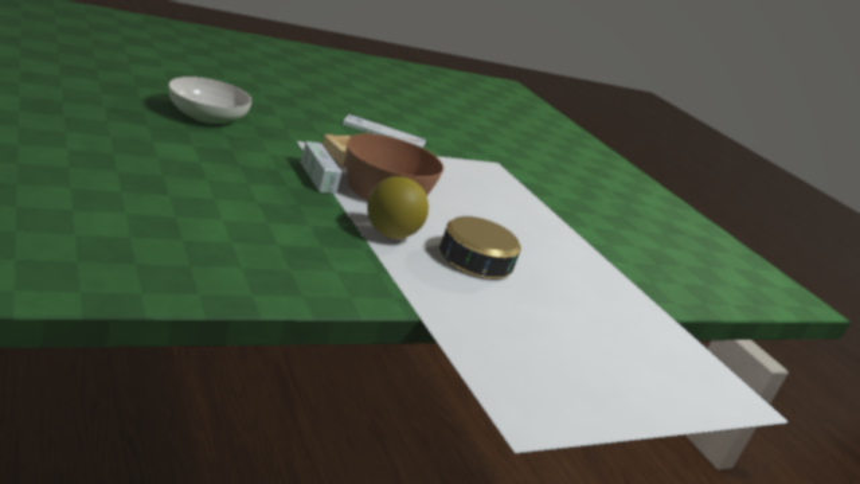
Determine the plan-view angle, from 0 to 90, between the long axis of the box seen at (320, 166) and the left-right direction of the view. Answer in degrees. ~65°
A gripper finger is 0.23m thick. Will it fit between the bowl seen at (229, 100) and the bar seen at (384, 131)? No
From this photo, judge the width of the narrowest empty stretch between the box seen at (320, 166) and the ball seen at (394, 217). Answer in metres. ~0.07m
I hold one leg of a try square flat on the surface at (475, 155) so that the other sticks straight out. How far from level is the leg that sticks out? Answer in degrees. ~90°
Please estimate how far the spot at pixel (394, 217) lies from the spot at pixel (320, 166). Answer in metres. ~0.14m
